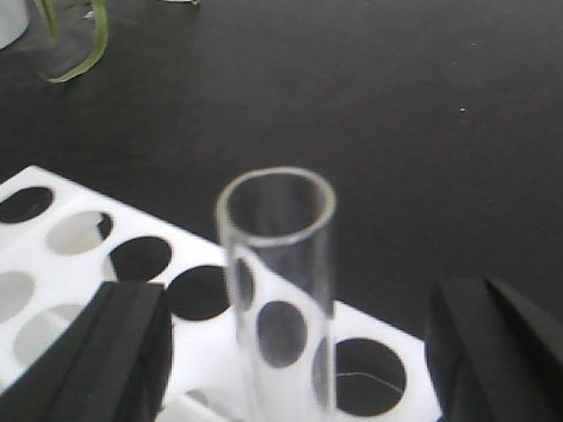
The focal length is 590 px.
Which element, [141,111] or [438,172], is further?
[141,111]

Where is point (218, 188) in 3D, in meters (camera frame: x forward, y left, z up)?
(0.378, 0.040, 0.014)

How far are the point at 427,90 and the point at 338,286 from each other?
0.695 feet

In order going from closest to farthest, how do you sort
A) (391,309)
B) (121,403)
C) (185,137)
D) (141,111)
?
(121,403)
(391,309)
(185,137)
(141,111)

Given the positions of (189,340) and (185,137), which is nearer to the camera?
(189,340)

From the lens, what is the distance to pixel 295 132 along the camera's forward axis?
0.421 metres

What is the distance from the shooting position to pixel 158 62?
0.517m

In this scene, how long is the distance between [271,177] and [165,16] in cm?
54.3

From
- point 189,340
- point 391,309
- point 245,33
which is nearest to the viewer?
point 189,340

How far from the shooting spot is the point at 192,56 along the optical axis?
0.521 metres

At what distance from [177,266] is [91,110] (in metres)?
0.303

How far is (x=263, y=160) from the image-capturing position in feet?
1.304

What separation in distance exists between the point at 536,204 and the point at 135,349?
1.008 ft

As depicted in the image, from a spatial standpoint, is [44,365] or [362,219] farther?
[362,219]

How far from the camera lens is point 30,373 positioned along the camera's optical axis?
0.090 meters

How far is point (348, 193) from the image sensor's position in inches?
14.38

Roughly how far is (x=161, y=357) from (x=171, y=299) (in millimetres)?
82

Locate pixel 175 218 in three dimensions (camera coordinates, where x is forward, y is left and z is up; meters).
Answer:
(0.360, 0.064, -0.005)

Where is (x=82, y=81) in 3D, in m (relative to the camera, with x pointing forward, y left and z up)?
(0.499, 0.168, 0.110)

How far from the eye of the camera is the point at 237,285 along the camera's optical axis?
0.097 m

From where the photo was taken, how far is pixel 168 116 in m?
0.449

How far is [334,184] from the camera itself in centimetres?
37.4

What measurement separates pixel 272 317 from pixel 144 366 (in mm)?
21
